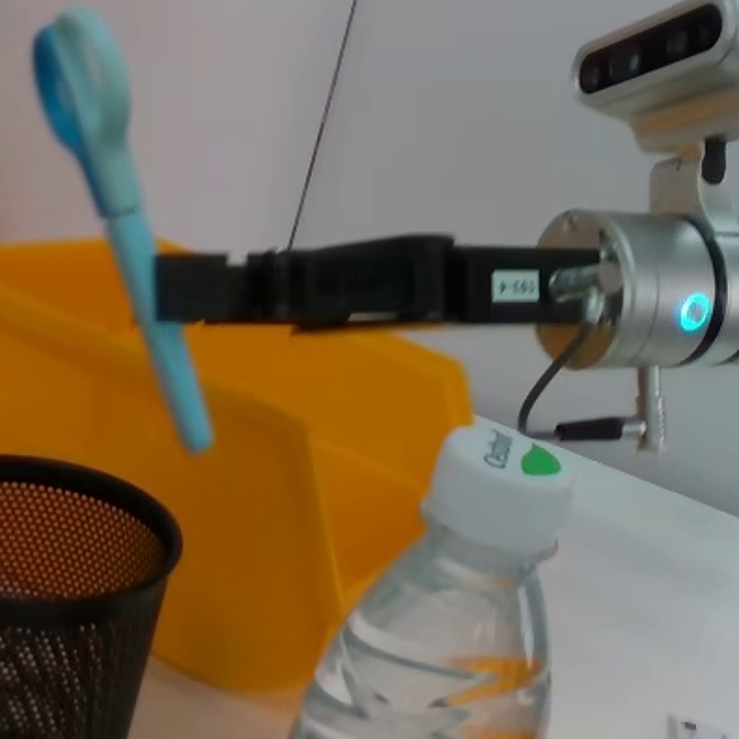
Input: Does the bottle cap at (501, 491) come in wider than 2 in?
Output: no
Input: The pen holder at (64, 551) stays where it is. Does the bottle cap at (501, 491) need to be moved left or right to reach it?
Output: left
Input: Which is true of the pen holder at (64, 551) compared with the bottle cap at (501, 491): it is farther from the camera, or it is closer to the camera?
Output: farther
